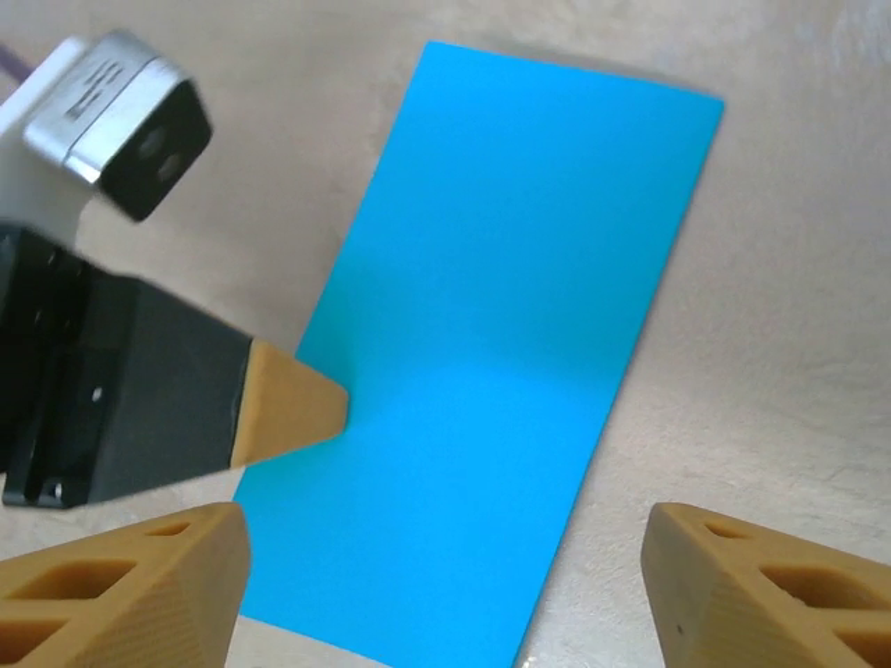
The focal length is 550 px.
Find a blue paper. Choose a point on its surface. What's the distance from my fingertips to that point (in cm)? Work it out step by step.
Where the fingertips would meet: pixel (446, 528), depth ≈ 9.4 cm
Blue paper: pixel (478, 320), depth ≈ 18.8 cm
Forward = object depth − fingertip depth = 18.8 − 9.4 = 9.4 cm
Right of the fingertips ≈ 1.2 cm
Down from the fingertips ≈ -3.7 cm
Distance = √(forward² + right² + down²) = √(9.4² + 1.2² + (-3.7)²) = 10.2 cm
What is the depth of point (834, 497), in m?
0.14
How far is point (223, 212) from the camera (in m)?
0.28
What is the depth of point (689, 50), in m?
0.17
